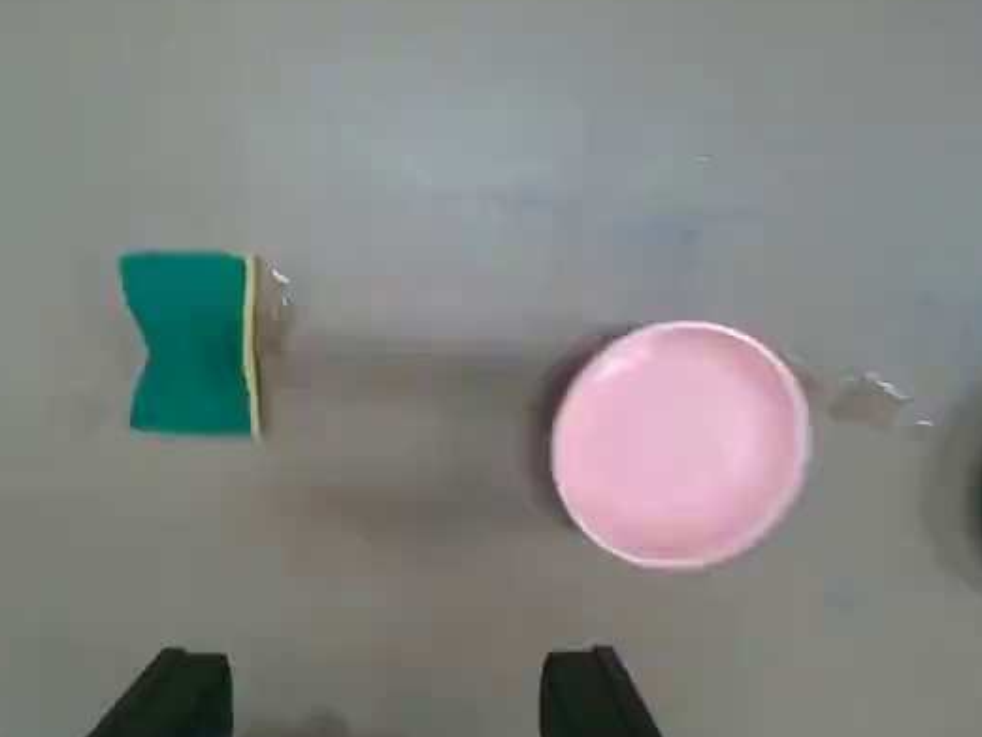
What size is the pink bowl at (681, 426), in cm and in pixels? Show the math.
Physical size ≈ 13.7 cm
Edge pixels: (553, 445), (809, 445)
Size in the image = 809 − 553 = 256 px
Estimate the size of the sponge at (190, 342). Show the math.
Physical size ≈ 10.3 cm
Edge pixels: (189, 251), (191, 433)
Size in the image = √((191 − 189)² + (433 − 251)²) = 182 px
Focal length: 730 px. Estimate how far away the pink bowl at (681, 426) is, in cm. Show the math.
Distance from the camera = focal length × physical size / size in the image = 730 × 13.7 / 256 = 39.1 cm
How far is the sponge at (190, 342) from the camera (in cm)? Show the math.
Distance from the camera = focal length × physical size / size in the image = 730 × 10.3 / 182 = 41.3 cm
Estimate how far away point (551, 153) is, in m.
0.399
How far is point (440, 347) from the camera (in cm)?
42.5
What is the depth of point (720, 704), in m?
0.483
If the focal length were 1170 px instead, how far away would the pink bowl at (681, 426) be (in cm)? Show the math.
Distance from the camera = focal length × physical size / size in the image = 1170 × 13.7 / 256 = 62.6 cm
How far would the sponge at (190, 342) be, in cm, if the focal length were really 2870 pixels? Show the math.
Distance from the camera = focal length × physical size / size in the image = 2870 × 10.3 / 182 = 162.4 cm
